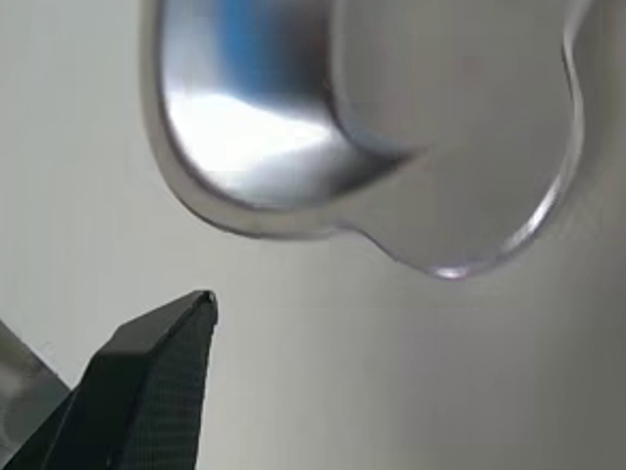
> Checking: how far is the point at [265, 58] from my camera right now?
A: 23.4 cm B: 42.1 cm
A
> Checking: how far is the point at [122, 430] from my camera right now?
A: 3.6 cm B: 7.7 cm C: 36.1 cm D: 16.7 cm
B
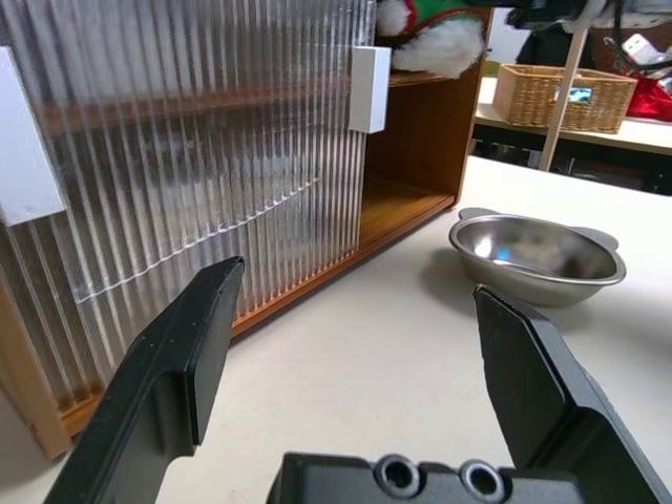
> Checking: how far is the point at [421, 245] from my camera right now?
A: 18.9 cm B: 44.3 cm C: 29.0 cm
B
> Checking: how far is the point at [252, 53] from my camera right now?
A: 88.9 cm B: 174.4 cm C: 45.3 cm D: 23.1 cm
D
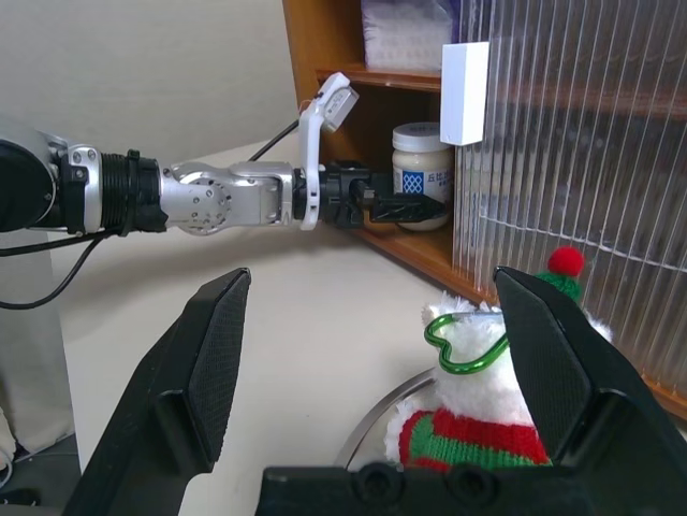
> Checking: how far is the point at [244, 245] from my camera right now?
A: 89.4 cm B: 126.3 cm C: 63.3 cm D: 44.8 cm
D
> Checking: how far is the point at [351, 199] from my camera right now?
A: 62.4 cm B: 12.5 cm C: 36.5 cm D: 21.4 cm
C
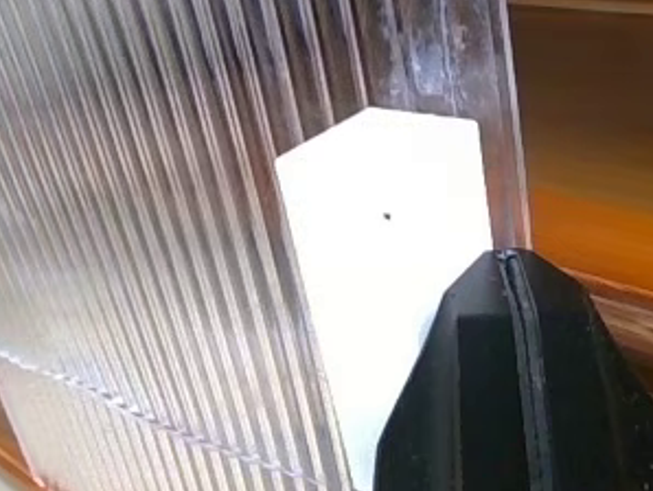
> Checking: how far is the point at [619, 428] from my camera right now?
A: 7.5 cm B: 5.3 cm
A
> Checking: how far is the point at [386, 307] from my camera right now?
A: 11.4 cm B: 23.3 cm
A
